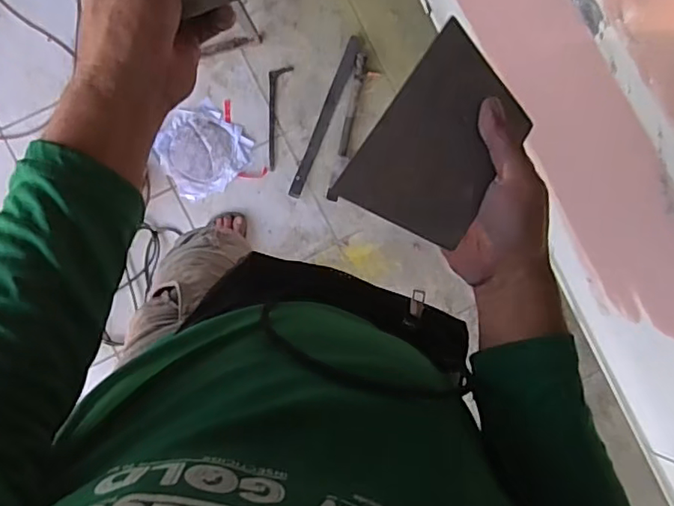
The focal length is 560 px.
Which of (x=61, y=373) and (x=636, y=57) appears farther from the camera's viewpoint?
(x=636, y=57)

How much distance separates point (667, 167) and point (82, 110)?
2.131 ft

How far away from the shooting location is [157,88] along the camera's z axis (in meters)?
0.355

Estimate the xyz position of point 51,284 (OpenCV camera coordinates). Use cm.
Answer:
(-16.1, 1.8, 31.7)

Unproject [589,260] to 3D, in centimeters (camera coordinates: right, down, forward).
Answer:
(43.0, 1.2, 95.5)

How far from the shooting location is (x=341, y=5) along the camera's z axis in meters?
1.487

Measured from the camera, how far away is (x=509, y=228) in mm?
398

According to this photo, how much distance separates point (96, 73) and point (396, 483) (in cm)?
28.6

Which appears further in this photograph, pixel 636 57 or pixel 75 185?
pixel 636 57

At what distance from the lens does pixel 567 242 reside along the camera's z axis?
1.005 metres

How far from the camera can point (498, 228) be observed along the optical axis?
0.402 meters

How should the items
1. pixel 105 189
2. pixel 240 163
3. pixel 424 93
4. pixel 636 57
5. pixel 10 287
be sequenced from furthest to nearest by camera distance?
pixel 240 163, pixel 636 57, pixel 424 93, pixel 105 189, pixel 10 287

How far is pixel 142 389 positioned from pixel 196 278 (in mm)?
271

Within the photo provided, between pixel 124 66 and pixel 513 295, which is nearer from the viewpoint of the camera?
pixel 124 66

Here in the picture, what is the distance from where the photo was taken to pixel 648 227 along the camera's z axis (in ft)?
2.516

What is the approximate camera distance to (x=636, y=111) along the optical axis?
26.94 inches

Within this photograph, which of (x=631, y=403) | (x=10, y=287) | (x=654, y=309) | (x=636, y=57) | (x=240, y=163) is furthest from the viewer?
(x=240, y=163)

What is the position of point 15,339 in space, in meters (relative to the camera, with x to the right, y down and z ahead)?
(-0.175, 0.047, 0.306)

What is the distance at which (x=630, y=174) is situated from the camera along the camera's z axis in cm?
76.2

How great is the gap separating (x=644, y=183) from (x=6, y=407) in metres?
0.746

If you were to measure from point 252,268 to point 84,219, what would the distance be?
0.581 ft

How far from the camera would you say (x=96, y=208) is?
0.340m

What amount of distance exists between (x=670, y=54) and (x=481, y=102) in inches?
14.43
